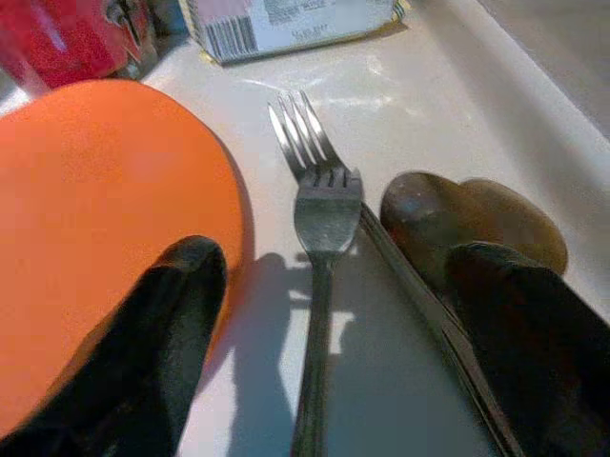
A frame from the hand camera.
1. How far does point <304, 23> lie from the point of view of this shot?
Around 22.1 cm.
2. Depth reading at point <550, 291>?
It's roughly 7.0 cm from the lens.
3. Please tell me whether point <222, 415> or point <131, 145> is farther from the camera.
The farther one is point <131, 145>.
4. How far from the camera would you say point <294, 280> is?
Roughly 14.2 cm.
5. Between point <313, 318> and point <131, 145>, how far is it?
Roughly 13.1 cm in a straight line.
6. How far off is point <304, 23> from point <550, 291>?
roughly 20.3 cm
